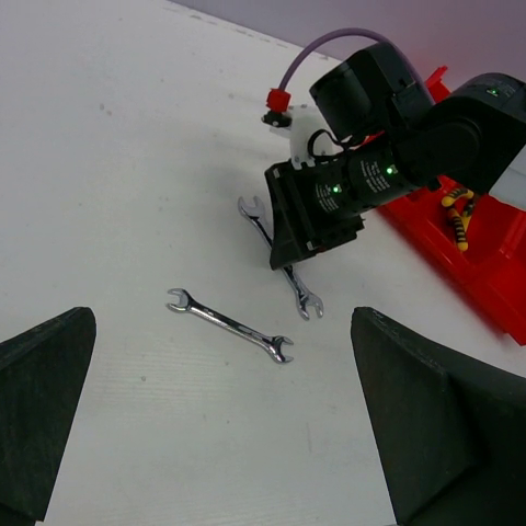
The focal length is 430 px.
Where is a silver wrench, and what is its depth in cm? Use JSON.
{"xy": [273, 344], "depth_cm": 45.2}
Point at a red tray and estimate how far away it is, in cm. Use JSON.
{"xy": [518, 271], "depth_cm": 67.4}
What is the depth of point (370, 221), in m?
0.59
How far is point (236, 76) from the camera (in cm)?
60.3
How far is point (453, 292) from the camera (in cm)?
59.9
